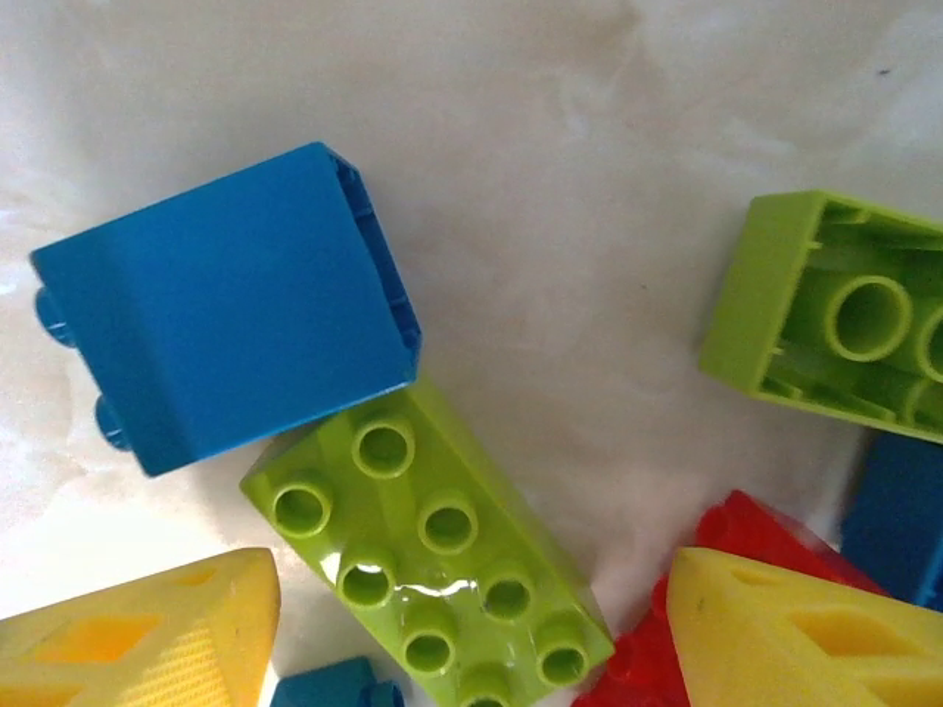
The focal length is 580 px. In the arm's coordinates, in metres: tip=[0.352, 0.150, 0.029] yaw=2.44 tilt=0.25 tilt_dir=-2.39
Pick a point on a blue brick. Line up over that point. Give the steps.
Blue brick: at (221, 302)
Where the gripper would land: (475, 577)
Gap right in the picture ≈ -0.032 m
Gap up in the picture ≈ 0.047 m
Picture right, in the arm's axes = (cos(yaw), sin(yaw)) = (cos(2.44), sin(2.44)) = (-0.764, 0.645)
Picture up, in the arm's axes = (-sin(yaw), cos(yaw)) = (-0.645, -0.764)
Move = gap right × picture right + gap up × picture up = -0.032 × (-0.764, 0.645) + 0.047 × (-0.645, -0.764) = (-0.006, -0.057) m
Goal = tip + move = (0.352, 0.150) + (-0.006, -0.057) = (0.346, 0.093) m
Distance to move = √((-0.006)² + (-0.057)²) = 0.057 m
Lined up before the move (within 0.02 m)? 0.057 ≥ 0.02, so no
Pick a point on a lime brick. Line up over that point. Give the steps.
Lime brick: at (428, 553)
Where the gripper would land: (475, 577)
Gap right in the picture ≈ -0.007 m
Gap up in the picture ≈ 0.004 m
Picture right, in the arm's axes = (cos(yaw), sin(yaw)) = (cos(2.44), sin(2.44)) = (-0.764, 0.645)
Picture up, in the arm's axes = (-sin(yaw), cos(yaw)) = (-0.645, -0.764)
Move = gap right × picture right + gap up × picture up = -0.007 × (-0.764, 0.645) + 0.004 × (-0.645, -0.764) = (0.003, -0.008) m
Goal = tip + move = (0.352, 0.150) + (0.003, -0.008) = (0.355, 0.142) m
Distance to move = √(0.003² + (-0.008)²) = 0.009 m
Lined up before the move (within 0.02 m)? 0.009 < 0.02, so yes
